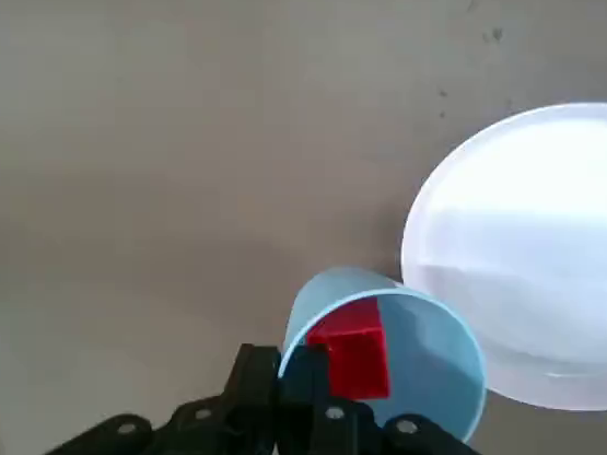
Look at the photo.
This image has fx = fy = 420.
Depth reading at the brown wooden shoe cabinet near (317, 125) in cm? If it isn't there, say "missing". missing
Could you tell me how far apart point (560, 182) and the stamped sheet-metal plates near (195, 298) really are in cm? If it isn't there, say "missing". missing
